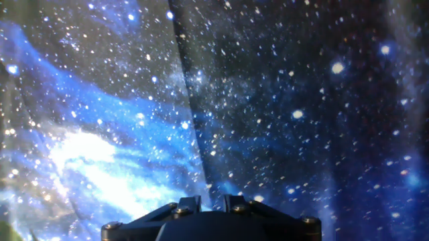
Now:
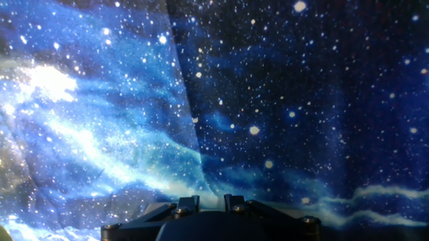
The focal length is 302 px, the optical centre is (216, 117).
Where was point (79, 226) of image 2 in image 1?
out of view
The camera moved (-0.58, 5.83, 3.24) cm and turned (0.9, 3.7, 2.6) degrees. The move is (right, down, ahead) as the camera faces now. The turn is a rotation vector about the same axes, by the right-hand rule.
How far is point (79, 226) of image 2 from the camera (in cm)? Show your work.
Match in image 1: out of view, so can't triangulate
Depth by eye ≈ 37.2 cm
